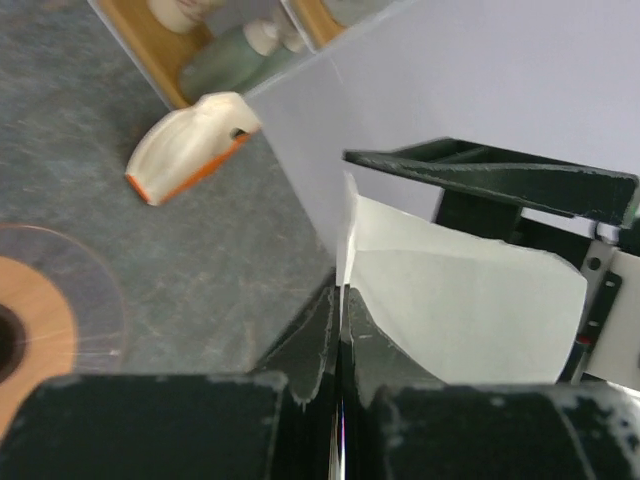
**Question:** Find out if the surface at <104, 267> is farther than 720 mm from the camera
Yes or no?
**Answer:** no

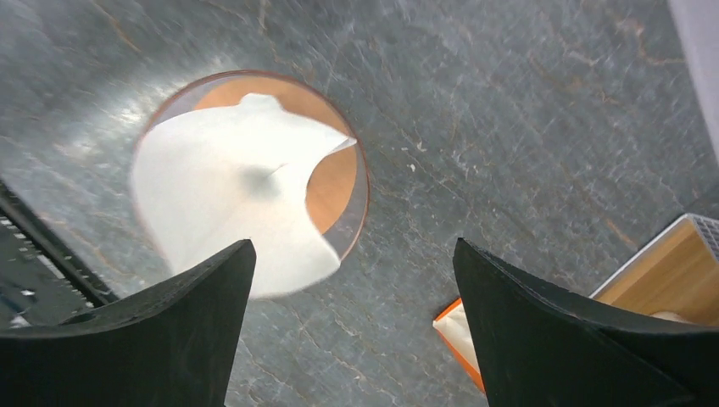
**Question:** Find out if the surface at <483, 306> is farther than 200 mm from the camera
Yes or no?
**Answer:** no

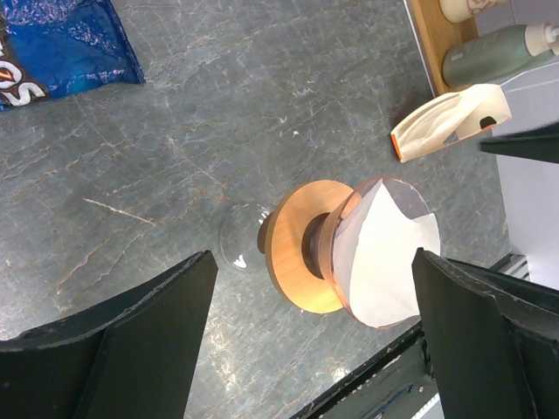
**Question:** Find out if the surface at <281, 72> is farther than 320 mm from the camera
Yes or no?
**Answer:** yes

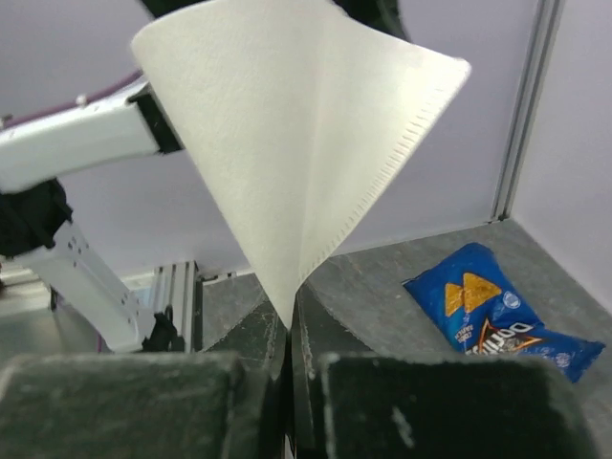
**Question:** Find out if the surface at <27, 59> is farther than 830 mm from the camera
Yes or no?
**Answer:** no

